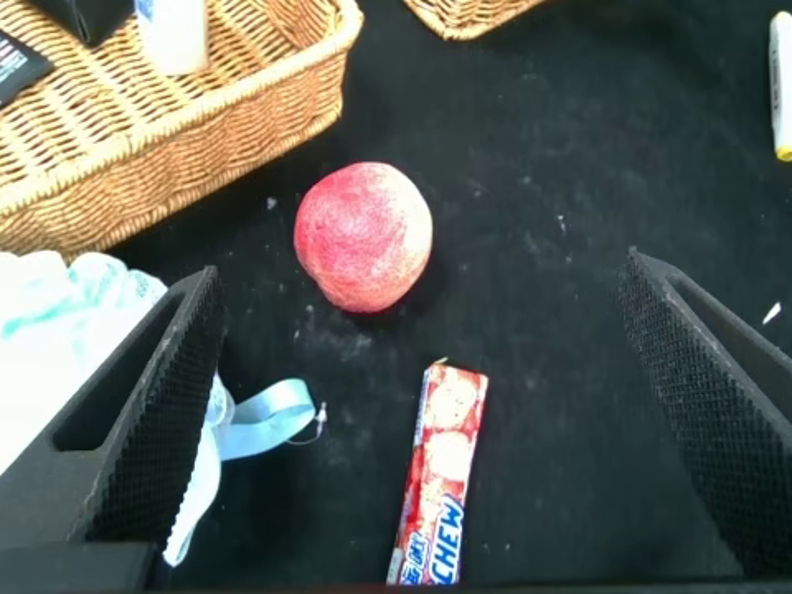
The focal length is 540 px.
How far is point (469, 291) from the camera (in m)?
0.304
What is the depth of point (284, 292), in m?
0.283
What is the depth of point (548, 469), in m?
0.273
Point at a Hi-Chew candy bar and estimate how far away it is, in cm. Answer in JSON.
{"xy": [443, 479], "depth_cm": 24.3}
